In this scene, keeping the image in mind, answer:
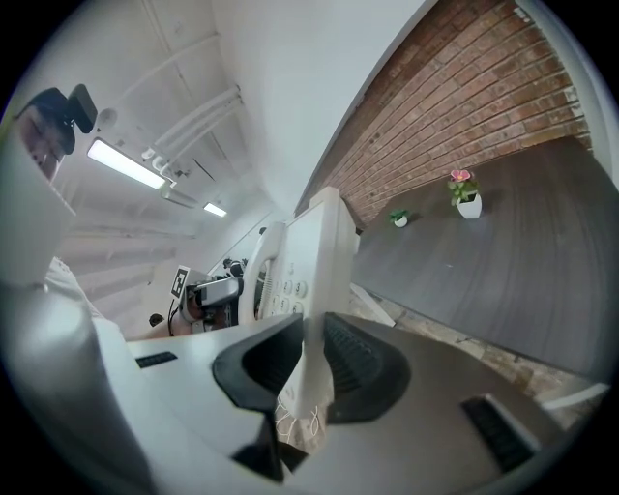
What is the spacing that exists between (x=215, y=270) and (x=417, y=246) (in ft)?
17.71

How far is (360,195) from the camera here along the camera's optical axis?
1448 millimetres

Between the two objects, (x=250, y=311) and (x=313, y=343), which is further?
(x=250, y=311)

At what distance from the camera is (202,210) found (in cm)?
345.6

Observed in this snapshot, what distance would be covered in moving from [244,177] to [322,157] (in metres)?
3.08

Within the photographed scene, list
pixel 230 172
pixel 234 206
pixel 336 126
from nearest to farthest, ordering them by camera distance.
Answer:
pixel 336 126, pixel 230 172, pixel 234 206

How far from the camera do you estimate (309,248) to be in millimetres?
129

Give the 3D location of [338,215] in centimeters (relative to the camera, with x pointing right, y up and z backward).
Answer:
(2.3, 2.5, -13.0)

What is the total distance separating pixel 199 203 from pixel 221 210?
98.9 centimetres

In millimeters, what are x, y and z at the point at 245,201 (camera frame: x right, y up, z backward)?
(-2212, 1329, -4359)

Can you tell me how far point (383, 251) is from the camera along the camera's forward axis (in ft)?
2.06

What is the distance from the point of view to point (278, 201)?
13.147 feet

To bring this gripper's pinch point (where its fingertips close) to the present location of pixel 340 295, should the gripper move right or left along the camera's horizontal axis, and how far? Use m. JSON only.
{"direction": "right", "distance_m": 0.030}

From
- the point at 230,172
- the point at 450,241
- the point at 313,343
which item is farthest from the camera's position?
the point at 230,172

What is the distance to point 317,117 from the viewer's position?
866mm

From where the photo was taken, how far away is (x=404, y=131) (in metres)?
0.64

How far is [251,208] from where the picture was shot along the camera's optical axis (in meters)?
4.44

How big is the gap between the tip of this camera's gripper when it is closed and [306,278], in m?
0.03

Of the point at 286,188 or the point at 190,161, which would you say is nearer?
the point at 190,161

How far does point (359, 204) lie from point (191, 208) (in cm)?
299.5

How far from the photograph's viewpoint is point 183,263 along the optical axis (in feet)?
12.88

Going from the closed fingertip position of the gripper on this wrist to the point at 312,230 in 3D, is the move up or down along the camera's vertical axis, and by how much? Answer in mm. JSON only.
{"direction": "up", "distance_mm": 64}

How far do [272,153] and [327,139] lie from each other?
48.72 inches

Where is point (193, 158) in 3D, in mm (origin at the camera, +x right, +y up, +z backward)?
(-1846, 1305, -1683)

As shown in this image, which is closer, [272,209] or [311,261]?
[311,261]

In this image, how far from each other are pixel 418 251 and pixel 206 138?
288.3cm

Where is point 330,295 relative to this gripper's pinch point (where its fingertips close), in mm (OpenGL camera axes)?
(20, 10, -9)
